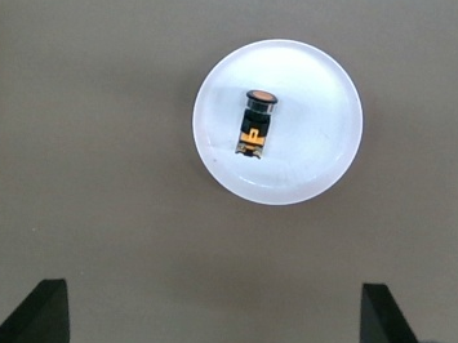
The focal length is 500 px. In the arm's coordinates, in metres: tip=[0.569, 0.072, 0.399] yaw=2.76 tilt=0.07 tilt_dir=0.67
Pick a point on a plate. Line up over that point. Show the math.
Plate: pixel (316, 119)
Where the gripper would land: (250, 109)
Error right in the picture ~ 0.072 m
Error up in the picture ~ -0.018 m
Picture right, in the arm's axes = (cos(yaw), sin(yaw)) = (cos(2.76), sin(2.76)) = (-0.928, 0.372)
Picture up, in the arm's axes = (-sin(yaw), cos(yaw)) = (-0.372, -0.928)
Move = error right * picture right + error up * picture up = 0.072 * (-0.928, 0.372) + (-0.018) * (-0.372, -0.928) = (-0.060, 0.043) m
Goal = tip + move = (0.569, 0.072) + (-0.060, 0.043) = (0.509, 0.115) m
Length of the move = sqrt((-0.060)**2 + 0.043**2) = 0.074 m
Lined up already (within 0.02 m)? 0.074 >= 0.02, so no
